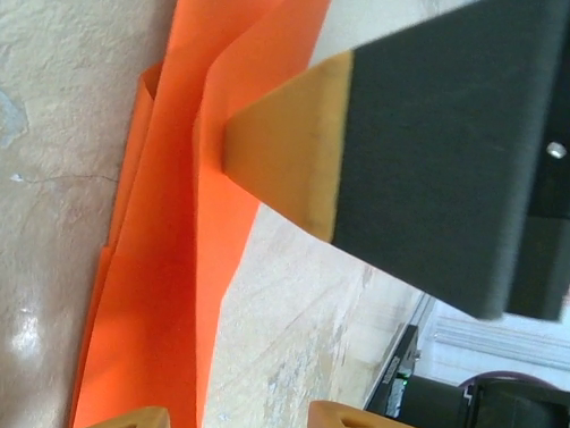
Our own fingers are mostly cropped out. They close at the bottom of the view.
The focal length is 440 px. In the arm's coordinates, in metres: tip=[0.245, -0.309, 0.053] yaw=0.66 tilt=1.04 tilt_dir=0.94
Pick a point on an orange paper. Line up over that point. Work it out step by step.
Orange paper: pixel (158, 298)
Going straight down, the gripper lands at: (112, 378)
Offset right in the picture ≈ 0.016 m
Offset up in the picture ≈ 0.018 m
Picture right, in the arm's axes = (cos(yaw), sin(yaw)) = (cos(0.66), sin(0.66)) = (0.790, 0.613)
Picture up, in the arm's axes = (-sin(yaw), cos(yaw)) = (-0.613, 0.790)
Move = offset right × picture right + offset up × picture up = 0.016 × (0.790, 0.613) + 0.018 × (-0.613, 0.790) = (0.002, 0.024) m
Goal = tip + move = (0.245, -0.309) + (0.002, 0.024) = (0.247, -0.285) m
Distance to move = √(0.002² + 0.024²) = 0.024 m
Lined up before the move (within 0.02 m)? 0.024 ≥ 0.02, so no
